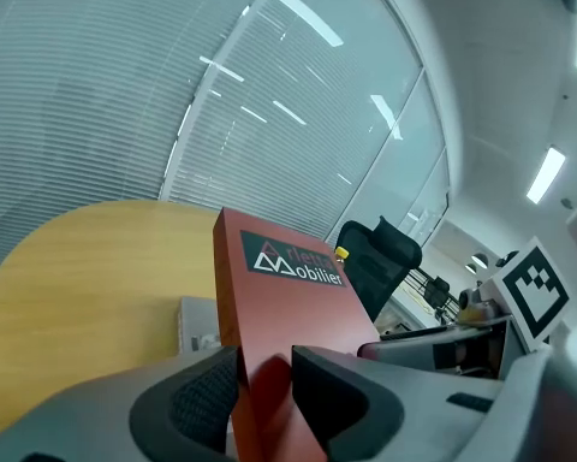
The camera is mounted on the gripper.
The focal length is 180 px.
[request] Does the surface at (242, 195) lie farther from the camera than the grey book located at (196, 324)? True or false?
[reply] True
[request] how much further back is the surface at (344, 120) compared to the surface at (268, 391)
[reply] 86.4 centimeters
[request] camera to the surface at (273, 396) longer than camera to the surface at (355, 101)? True or false?
[reply] False
[request] From where the camera sits, does the surface at (269, 108) lie nearer than the surface at (285, 266)? True or false?
[reply] False
[request] Checking: how far is the grey book located at (196, 324) from the surface at (269, 108)?
[reply] 83.6 centimeters
